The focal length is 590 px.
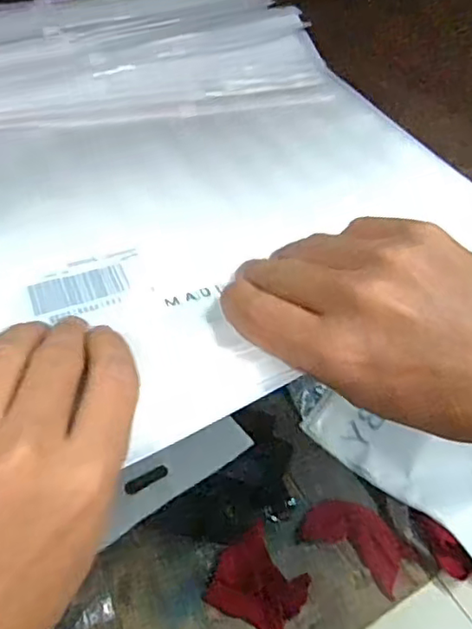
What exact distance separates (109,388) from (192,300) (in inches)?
3.24

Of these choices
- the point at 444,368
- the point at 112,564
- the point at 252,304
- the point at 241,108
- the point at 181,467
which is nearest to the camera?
the point at 444,368

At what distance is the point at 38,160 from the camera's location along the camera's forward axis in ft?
1.192

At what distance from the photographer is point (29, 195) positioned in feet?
1.106

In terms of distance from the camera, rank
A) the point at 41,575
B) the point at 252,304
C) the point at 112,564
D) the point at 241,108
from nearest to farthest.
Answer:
the point at 41,575 → the point at 252,304 → the point at 241,108 → the point at 112,564

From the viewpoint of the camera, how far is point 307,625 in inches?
34.37

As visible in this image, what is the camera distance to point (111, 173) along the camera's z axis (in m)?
0.360

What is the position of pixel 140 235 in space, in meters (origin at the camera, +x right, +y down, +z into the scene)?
(-0.053, -0.044, 0.322)

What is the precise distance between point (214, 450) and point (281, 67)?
67.1 centimetres

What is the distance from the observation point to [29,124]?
39.6cm

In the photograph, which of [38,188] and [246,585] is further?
[246,585]

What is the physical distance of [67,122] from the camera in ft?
1.316

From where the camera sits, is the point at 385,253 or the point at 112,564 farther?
the point at 112,564

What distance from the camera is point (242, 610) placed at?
0.878 m

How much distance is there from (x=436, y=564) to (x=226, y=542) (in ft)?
1.021

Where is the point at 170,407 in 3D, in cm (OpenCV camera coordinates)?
(-2.6, 3.6, 23.9)

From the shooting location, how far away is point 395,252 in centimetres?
22.7

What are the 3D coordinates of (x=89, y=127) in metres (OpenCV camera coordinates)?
(-0.102, -0.131, 0.396)

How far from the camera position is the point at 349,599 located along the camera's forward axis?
90.2cm

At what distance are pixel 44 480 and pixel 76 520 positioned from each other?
0.056 feet

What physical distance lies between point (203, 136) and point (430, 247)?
20.9 centimetres

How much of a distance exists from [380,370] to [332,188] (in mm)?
178

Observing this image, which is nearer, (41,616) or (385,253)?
(41,616)
